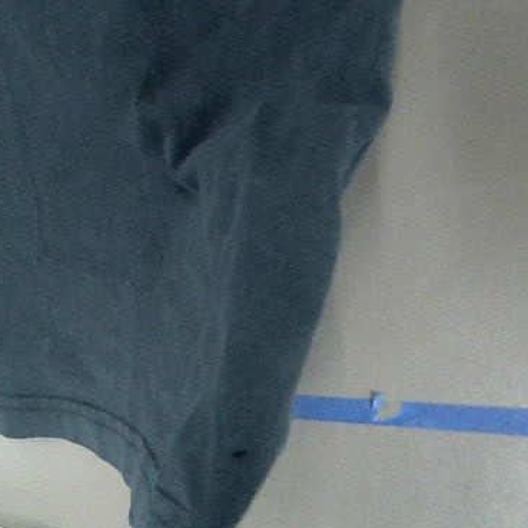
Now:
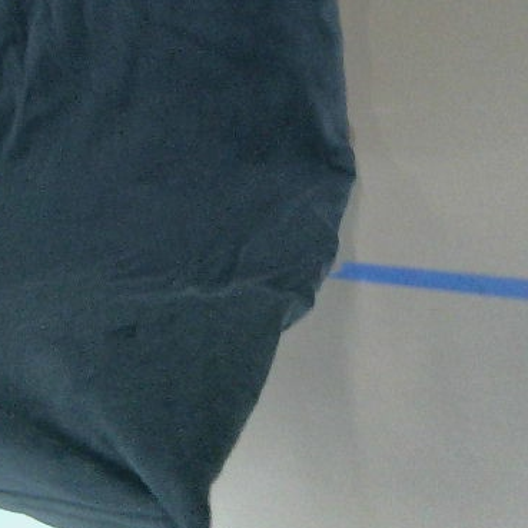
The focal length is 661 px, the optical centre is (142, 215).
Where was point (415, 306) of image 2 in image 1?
[499, 457]
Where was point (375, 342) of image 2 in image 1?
[438, 512]
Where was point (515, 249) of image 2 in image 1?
out of view
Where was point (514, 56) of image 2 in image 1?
out of view
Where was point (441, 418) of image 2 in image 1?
out of view
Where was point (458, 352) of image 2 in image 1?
out of view
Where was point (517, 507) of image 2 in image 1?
out of view
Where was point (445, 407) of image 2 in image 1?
out of view
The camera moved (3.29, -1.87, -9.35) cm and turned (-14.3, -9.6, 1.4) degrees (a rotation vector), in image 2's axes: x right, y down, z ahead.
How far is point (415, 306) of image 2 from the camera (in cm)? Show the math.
Same point in image 1: (499, 457)
Lens distortion: small
With the camera's turn undone = (499, 457) rotated by (14.3, 9.6, -1.4) degrees = (635, 288)
Disparity in x = 635 - 415 = 220 px
Pixels from centre = 635 - 142 = 493 px
Depth = (focal length * move right - pixels from centre * move ahead) / disparity = (661 * 3.29 - 493 * (-9.35)) / 220 = (2174.69 - (-4609.55)) / 220 = 6784.24 / 220 = 30.8 cm
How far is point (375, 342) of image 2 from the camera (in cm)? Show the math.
Same point in image 1: (438, 512)
Lens distortion: small
With the camera's turn undone = (438, 512) rotated by (14.3, 9.6, -1.4) degrees = (559, 339)
Disparity in x = 559 - 375 = 184 px
Pixels from centre = 559 - 142 = 417 px
Depth = (focal length * move right - pixels from centre * move ahead) / disparity = (661 * 3.29 - 417 * (-9.35)) / 184 = (2174.69 - (-3898.95)) / 184 = 6073.64 / 184 = 33.0 cm
